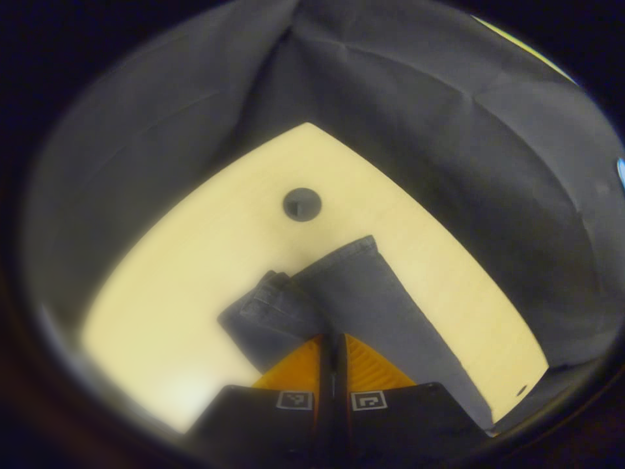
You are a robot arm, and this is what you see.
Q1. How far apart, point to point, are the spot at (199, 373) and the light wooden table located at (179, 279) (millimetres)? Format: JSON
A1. {"estimate_mm": 131}

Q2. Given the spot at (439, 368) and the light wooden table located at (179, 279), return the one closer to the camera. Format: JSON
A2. {"estimate": "spot at (439, 368)"}

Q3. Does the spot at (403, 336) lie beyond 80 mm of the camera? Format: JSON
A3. {"estimate": true}

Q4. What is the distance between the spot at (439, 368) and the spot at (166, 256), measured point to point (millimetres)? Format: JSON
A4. {"estimate_mm": 355}

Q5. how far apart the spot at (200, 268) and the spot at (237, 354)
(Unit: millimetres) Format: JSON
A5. {"estimate_mm": 114}

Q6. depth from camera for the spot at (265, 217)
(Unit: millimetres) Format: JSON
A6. {"estimate_mm": 225}

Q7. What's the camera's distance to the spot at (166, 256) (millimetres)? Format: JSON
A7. {"estimate_mm": 214}

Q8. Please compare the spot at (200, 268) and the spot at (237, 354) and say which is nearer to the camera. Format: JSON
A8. {"estimate": "spot at (237, 354)"}

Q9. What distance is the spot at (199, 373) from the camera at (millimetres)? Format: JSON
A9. {"estimate_mm": 164}

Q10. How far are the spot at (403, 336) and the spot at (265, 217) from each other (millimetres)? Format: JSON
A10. {"estimate_mm": 205}

